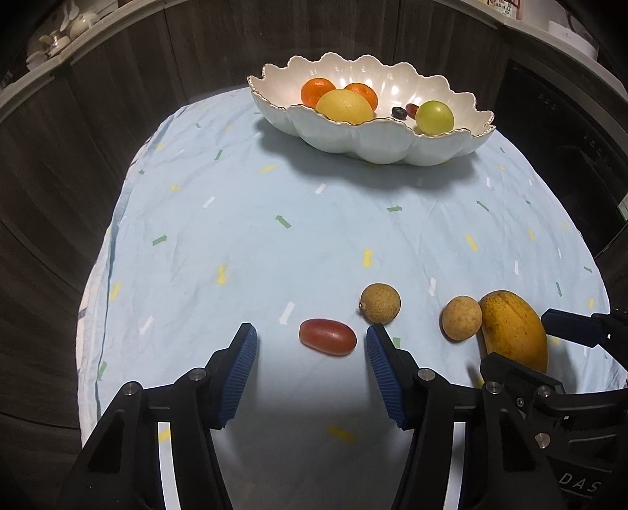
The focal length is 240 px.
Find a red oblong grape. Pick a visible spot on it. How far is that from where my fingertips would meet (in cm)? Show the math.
Where the fingertips would meet: at (310, 329), depth ≈ 13.1 cm
Red oblong grape: at (327, 336), depth ≈ 11.8 cm
Forward = object depth - fingertip depth = 11.8 - 13.1 = -1.3 cm
Right of the fingertips ≈ 0.9 cm
Down from the fingertips ≈ 0.0 cm
Straight-line distance = sqrt(forward^2 + right^2 + down^2) = sqrt((-1.3)^2 + 0.9^2 + 0.0^2) = 1.6 cm
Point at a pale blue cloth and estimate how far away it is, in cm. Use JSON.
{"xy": [274, 255], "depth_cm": 15.8}
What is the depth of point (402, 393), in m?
0.07
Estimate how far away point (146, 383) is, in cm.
10.8
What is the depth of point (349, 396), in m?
0.11
